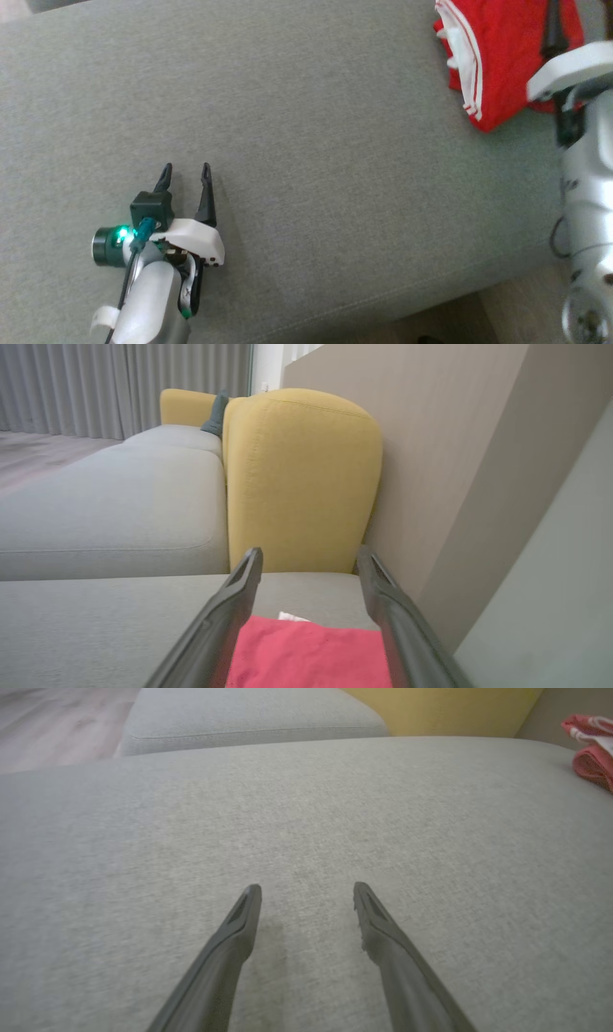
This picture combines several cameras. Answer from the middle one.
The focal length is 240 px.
Input: What's the camera's distance to the beige wall located at (430,439)? No need to be exact.
Output: Roughly 424 millimetres.
Input: need distance the beige wall located at (430,439) to the padded yellow backrest located at (302,482)
No need to be exact.
Output: About 246 millimetres.
Input: So how far is the spot at pixel (351,541) from the dark green cushion located at (217,413)? No need to be exact.
Output: It's about 2050 millimetres.
